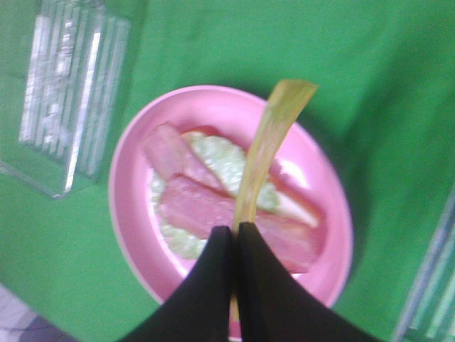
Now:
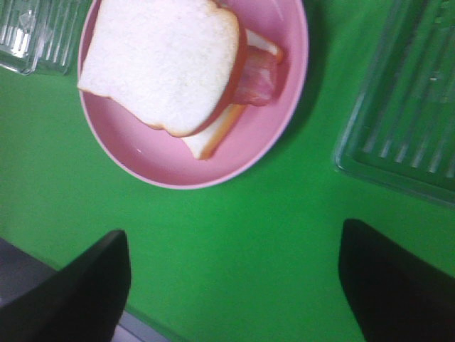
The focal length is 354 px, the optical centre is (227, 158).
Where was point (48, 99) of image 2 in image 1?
[76, 202]
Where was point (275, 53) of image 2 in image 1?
[315, 226]
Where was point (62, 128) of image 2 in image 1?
[91, 233]
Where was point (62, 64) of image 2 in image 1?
[93, 170]
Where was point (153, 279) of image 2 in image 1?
out of view
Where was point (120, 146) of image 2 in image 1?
[151, 276]
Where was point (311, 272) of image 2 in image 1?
out of view
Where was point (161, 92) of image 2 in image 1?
hidden
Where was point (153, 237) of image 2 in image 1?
out of view
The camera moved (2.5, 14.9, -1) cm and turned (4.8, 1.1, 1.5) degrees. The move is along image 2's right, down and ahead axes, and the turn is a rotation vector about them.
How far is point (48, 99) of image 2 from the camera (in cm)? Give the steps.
Same point in image 1: (76, 202)
Lens distortion: small
Corrected for the turn = (76, 202) rotated by (-4.8, -1.1, -1.5) degrees = (67, 237)
Disparity in y = 237 - 99 = 138 px
Pixels from centre = 237 - 158 = 79 px
Depth = (focal length * move down - pixels from centre * move ahead) / disparity = (354 * 14.9 - 79 * (-1)) / 138 = (5274.6 - (-79)) / 138 = 5353.6 / 138 = 38.8 cm
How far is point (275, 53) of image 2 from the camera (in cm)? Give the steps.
Same point in image 1: (315, 226)
Lens distortion: small
Corrected for the turn = (315, 226) rotated by (-4.8, -1.1, -1.5) degrees = (312, 255)
Disparity in y = 255 - 53 = 202 px
Pixels from centre = 255 - 158 = 97 px
Depth = (focal length * move down - pixels from centre * move ahead) / disparity = (354 * 14.9 - 97 * (-1)) / 202 = (5274.6 - (-97)) / 202 = 5371.6 / 202 = 26.6 cm
